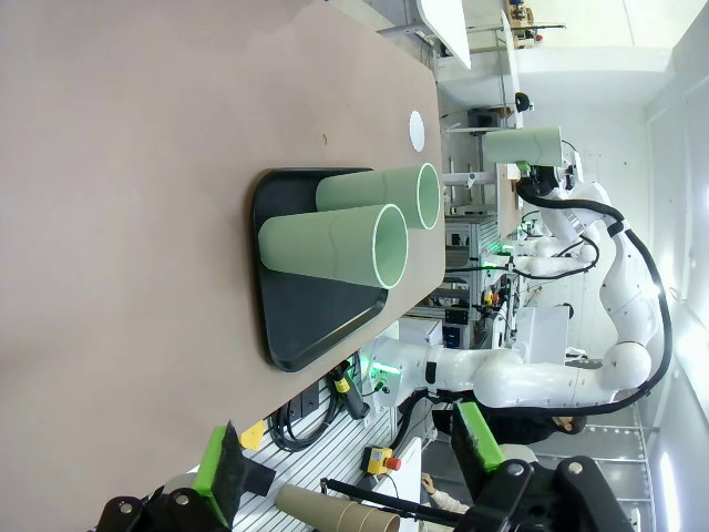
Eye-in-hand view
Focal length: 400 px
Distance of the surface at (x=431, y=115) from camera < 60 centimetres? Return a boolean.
false

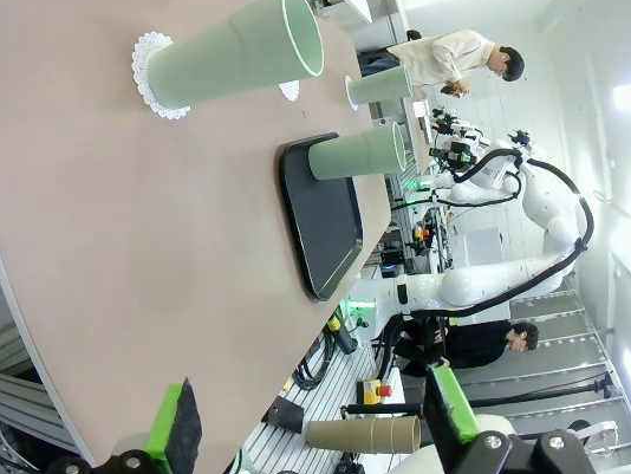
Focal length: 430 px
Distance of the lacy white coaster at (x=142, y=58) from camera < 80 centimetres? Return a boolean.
true

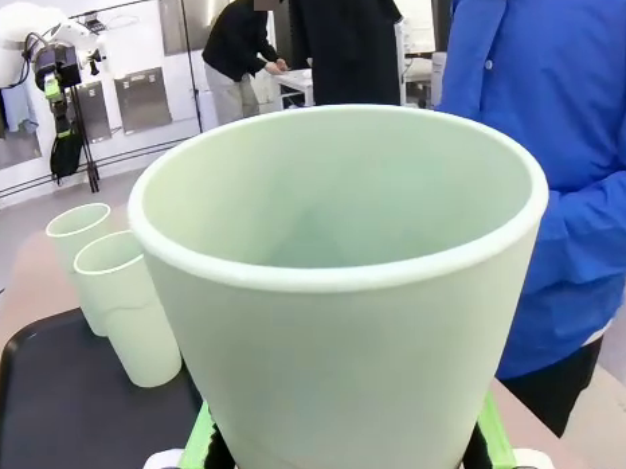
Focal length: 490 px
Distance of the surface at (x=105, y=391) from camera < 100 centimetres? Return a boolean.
true

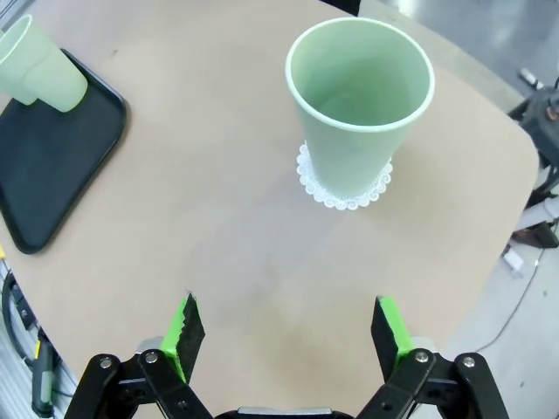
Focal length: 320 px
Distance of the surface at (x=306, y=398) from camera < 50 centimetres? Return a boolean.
true

